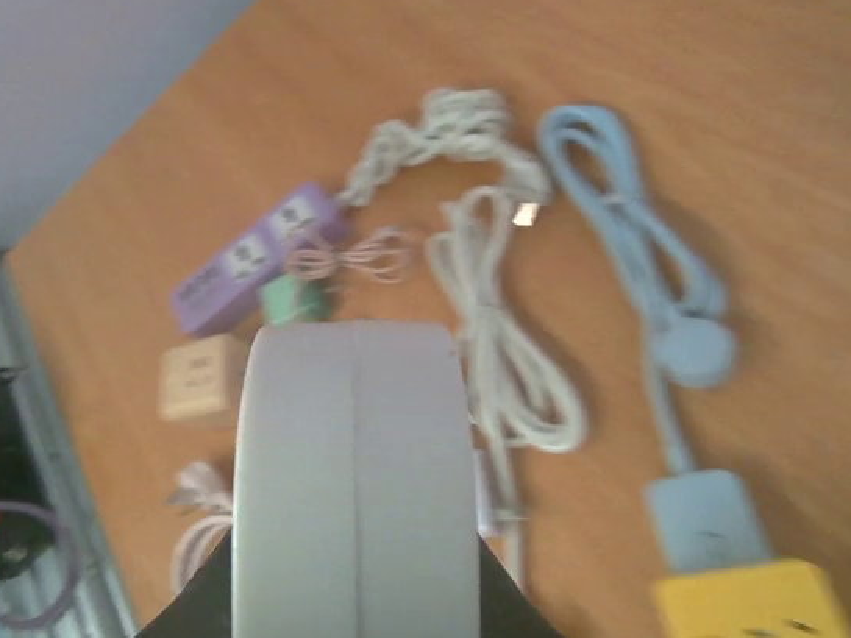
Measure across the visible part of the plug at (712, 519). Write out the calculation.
Physical span ≈ 4.5 cm
Opposite edges: (658, 535), (753, 508)
Span in the image = √((753 − 658)² + (535 − 508)²) = 99 px
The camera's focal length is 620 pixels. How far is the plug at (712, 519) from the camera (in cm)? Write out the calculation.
Depth = focal length × physical span / span in the image = 620 × 4.5 / 99 = 28.2 cm
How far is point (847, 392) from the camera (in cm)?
31.5
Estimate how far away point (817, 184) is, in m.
0.356
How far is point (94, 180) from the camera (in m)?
0.679
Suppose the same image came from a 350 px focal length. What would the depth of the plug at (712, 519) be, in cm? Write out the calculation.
Depth = focal length × physical span / span in the image = 350 × 4.5 / 99 = 15.9 cm
